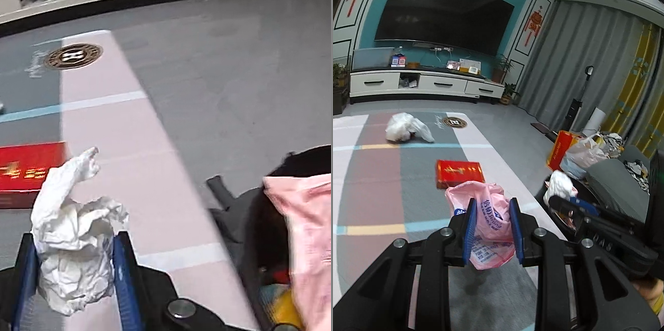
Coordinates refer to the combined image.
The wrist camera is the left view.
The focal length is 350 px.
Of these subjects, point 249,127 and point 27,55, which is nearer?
point 27,55

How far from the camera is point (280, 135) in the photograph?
3.215ft

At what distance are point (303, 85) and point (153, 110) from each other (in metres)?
0.997

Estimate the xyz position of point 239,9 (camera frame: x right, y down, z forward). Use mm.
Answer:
(444, -831, 1763)

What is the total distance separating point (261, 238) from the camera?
24.4 centimetres

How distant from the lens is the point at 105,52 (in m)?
0.467

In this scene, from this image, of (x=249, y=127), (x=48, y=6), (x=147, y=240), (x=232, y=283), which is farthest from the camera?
(x=48, y=6)

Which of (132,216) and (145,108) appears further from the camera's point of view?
(145,108)

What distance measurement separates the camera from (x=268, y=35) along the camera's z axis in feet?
4.932

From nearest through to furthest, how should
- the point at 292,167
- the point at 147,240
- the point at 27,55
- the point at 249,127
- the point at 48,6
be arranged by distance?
1. the point at 147,240
2. the point at 292,167
3. the point at 27,55
4. the point at 249,127
5. the point at 48,6

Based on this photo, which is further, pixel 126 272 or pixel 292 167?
pixel 292 167

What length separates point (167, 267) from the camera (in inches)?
9.02

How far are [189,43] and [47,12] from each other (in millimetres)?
821

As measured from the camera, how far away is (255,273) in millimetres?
210

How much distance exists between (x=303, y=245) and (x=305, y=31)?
162.6 centimetres

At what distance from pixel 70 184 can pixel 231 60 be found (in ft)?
4.280

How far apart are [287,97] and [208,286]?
1024mm

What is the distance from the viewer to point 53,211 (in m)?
0.103

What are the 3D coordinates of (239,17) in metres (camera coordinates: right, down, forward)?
(0.415, -0.742, 1.673)

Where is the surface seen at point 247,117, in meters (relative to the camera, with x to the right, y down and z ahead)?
(0.254, -0.143, 1.047)

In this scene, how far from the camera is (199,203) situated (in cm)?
27.0

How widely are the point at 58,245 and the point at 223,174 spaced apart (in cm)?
79.3

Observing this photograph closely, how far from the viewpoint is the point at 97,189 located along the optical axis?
0.282 meters
